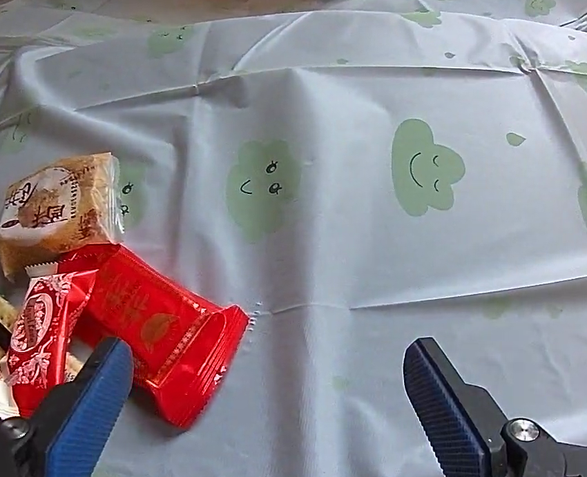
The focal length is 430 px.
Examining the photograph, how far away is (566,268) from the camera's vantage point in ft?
0.636

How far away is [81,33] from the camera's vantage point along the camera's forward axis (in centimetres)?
43.6

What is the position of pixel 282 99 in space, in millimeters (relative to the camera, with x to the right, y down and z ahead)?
(-6, -89, 263)

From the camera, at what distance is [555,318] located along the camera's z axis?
18.2cm

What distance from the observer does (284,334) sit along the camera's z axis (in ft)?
0.631

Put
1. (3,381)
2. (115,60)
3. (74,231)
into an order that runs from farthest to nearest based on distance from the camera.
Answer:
(115,60) → (74,231) → (3,381)

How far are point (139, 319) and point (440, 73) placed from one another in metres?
0.248

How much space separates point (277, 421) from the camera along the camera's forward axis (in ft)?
0.565

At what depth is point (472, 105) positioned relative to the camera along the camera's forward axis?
25.4cm

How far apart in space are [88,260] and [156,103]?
132 mm

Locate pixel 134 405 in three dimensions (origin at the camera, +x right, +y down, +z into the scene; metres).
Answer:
(-0.074, 0.079, 0.179)

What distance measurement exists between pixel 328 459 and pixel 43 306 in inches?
5.76

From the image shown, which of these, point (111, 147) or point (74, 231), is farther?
point (111, 147)

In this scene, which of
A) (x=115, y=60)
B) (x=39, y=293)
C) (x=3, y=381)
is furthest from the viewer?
(x=115, y=60)

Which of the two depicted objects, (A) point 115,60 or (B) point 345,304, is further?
(A) point 115,60

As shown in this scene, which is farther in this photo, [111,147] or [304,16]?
[304,16]

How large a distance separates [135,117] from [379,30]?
197 mm

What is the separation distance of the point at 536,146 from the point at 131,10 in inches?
24.72

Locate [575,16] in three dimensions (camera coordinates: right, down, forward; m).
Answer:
(0.354, -0.267, 0.385)

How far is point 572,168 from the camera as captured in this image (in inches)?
8.81

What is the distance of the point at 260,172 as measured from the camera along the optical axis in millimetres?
239

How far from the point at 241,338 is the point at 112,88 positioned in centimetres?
22.4

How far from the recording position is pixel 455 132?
9.64 inches
